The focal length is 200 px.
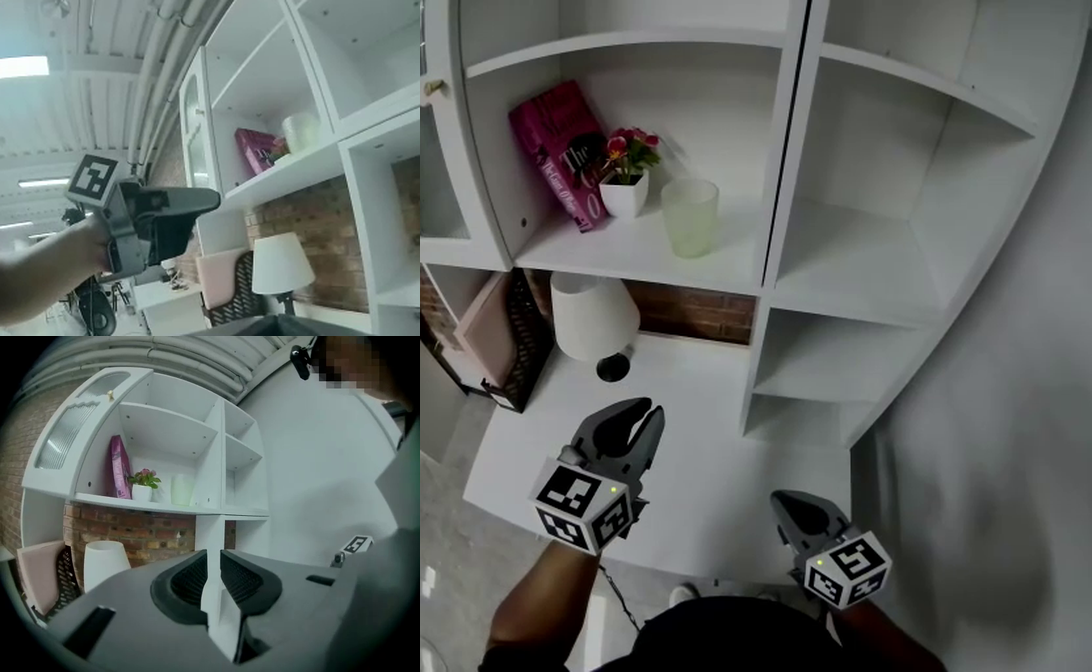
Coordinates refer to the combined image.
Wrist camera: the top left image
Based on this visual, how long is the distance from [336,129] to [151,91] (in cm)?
204.0

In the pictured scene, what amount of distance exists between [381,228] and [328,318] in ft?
1.47

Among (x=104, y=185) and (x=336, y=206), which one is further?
(x=336, y=206)

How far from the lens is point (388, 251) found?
0.708 ft

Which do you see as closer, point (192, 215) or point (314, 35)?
point (192, 215)

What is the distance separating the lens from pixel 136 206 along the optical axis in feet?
0.80

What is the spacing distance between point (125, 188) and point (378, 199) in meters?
0.38

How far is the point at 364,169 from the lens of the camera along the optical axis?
253 millimetres

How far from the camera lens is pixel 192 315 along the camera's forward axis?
1.39 meters

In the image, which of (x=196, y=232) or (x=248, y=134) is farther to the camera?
(x=196, y=232)

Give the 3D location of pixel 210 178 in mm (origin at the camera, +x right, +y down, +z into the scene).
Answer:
(2, 35, 657)

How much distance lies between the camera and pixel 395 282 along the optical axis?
0.591ft

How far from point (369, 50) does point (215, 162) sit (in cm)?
55.6

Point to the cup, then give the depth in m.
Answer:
(302, 130), 0.410 m

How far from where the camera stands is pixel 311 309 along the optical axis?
0.50 meters

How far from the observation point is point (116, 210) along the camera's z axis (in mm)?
234

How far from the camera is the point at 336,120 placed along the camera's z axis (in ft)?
0.90

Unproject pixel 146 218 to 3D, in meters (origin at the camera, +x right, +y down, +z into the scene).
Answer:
(-0.080, 0.059, 0.247)
